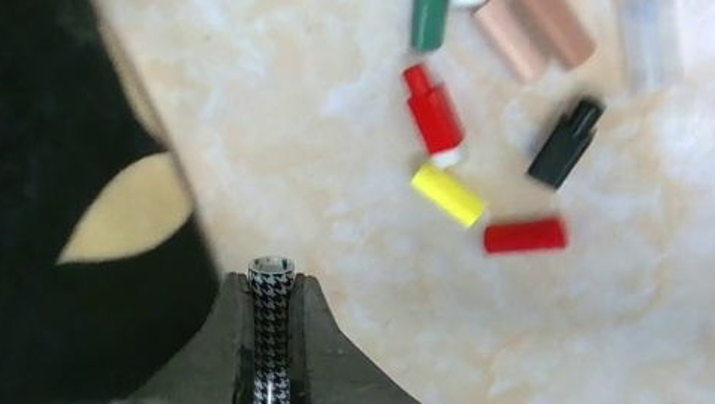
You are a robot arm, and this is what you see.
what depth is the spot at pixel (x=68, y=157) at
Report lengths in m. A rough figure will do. 0.28 m.
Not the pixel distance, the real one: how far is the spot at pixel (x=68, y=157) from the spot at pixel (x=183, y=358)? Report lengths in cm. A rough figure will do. Close to 22 cm.
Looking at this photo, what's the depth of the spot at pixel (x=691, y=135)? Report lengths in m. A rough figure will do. Around 0.23 m.
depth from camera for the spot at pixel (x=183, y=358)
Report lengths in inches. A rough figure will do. I'd say 4 in.
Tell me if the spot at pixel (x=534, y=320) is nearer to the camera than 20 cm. No
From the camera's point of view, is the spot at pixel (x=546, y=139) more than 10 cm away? Yes
